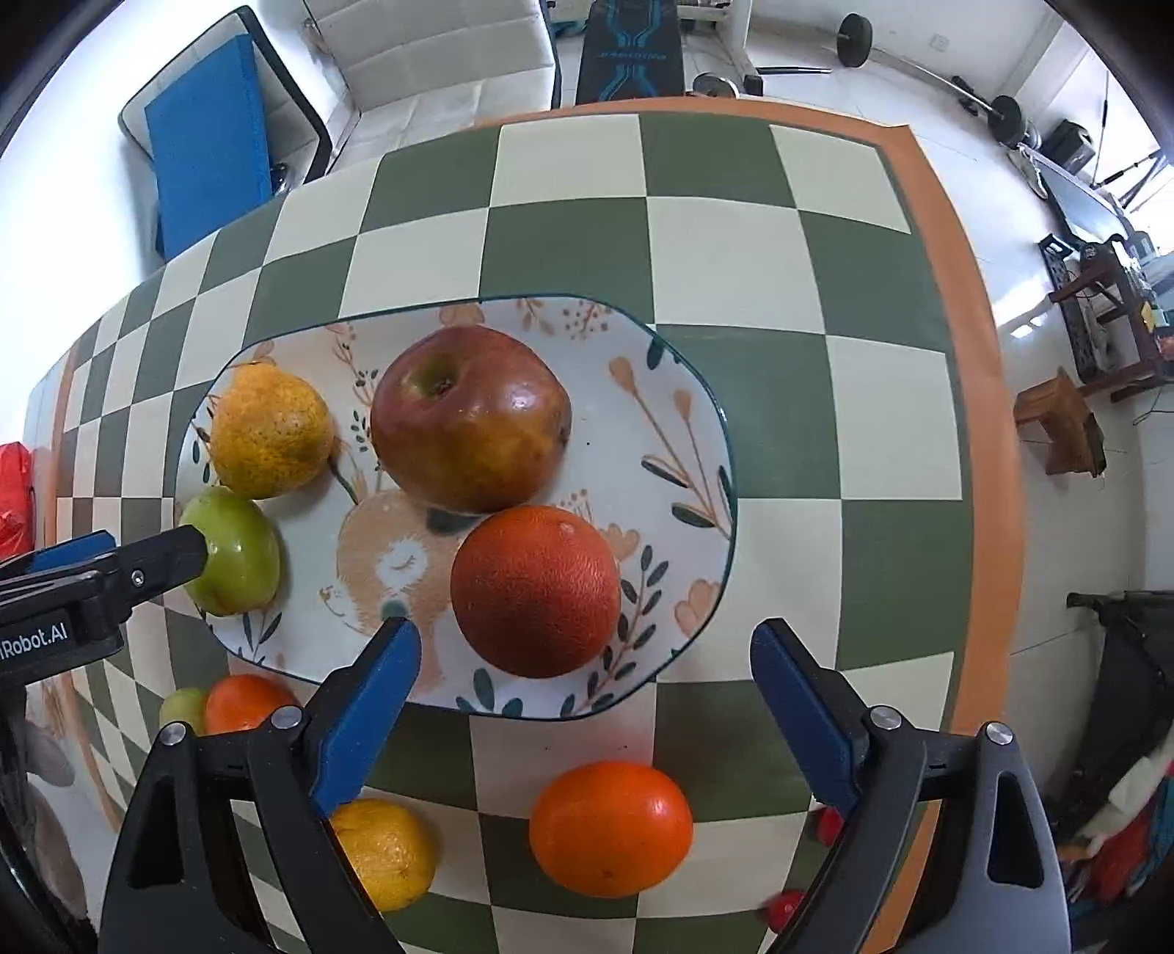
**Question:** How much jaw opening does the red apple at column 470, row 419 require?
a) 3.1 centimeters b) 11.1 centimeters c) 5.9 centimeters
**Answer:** c) 5.9 centimeters

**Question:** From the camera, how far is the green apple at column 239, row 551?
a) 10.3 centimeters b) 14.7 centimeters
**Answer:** b) 14.7 centimeters

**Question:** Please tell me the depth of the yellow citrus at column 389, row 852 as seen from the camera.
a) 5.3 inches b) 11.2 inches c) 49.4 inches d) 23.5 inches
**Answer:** a) 5.3 inches

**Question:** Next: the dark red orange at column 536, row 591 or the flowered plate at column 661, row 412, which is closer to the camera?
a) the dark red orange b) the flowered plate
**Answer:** a) the dark red orange

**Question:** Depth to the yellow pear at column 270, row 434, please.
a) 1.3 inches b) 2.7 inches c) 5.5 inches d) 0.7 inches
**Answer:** c) 5.5 inches

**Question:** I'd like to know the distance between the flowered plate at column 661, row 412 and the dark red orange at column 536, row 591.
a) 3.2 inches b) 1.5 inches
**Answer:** a) 3.2 inches

